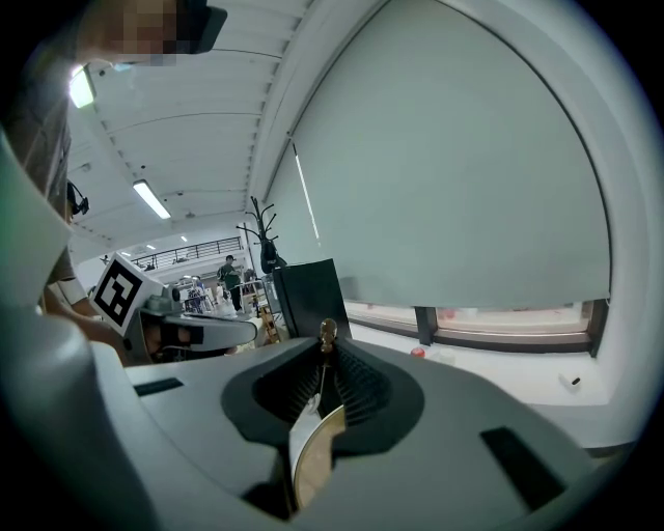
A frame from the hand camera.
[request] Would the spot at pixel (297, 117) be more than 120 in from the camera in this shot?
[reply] no
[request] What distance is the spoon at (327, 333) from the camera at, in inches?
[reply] 4.1 in
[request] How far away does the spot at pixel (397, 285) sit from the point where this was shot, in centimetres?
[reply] 89.5 cm
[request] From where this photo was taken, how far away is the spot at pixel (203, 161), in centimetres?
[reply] 180.1 cm
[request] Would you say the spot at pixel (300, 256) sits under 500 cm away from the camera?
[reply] yes
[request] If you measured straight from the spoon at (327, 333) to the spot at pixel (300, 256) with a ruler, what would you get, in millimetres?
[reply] 2000 mm
